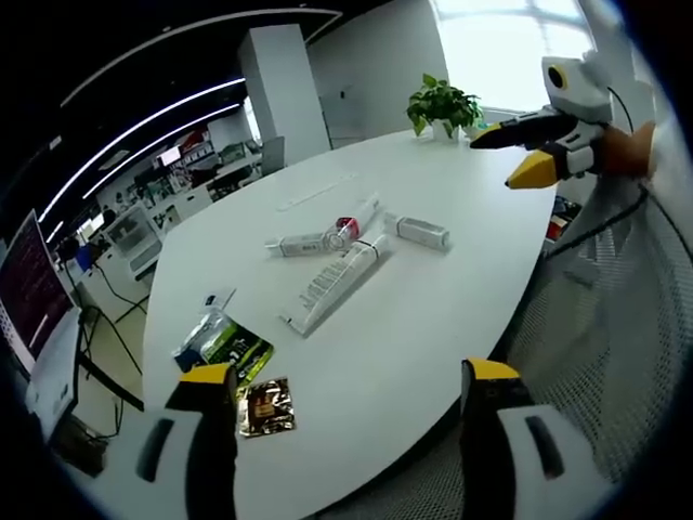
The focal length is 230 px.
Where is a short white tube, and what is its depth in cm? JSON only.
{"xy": [338, 276], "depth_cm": 29.8}
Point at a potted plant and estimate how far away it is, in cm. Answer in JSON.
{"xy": [441, 105], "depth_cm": 80.1}
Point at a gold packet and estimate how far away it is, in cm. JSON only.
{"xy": [265, 406], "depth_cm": 19.0}
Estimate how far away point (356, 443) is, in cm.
15.1
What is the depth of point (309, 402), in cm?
19.1
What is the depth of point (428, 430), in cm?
14.8
